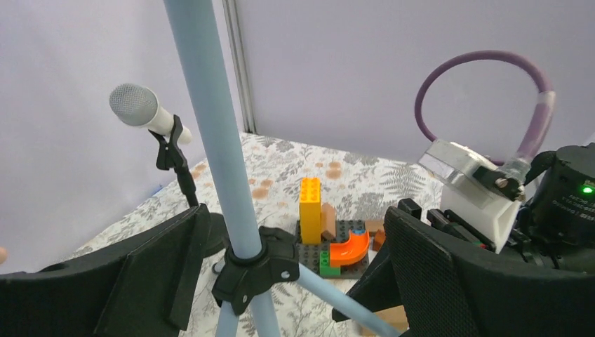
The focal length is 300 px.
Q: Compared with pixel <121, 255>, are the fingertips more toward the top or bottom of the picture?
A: top
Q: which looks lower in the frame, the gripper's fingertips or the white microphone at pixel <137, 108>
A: the gripper's fingertips
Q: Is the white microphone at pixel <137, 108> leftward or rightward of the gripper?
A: left
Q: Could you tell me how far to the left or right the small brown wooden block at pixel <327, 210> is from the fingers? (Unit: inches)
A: right 2.1 in
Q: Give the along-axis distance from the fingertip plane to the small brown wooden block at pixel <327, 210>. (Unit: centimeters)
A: 22.2 cm
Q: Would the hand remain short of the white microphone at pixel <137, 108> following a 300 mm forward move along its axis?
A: no
